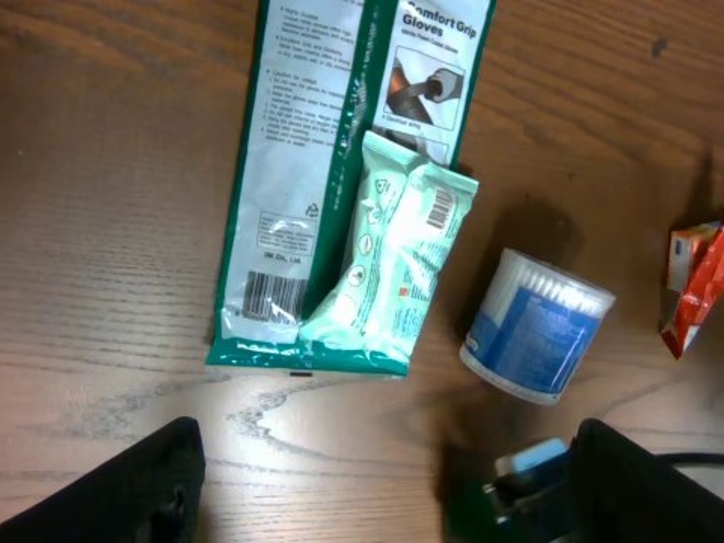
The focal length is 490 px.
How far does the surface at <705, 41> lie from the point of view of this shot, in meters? 0.356
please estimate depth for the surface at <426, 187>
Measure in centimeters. 30.0
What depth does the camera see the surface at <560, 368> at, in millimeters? 308
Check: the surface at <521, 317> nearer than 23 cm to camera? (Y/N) N
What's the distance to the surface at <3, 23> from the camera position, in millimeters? 248
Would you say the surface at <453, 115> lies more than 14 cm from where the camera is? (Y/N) Y
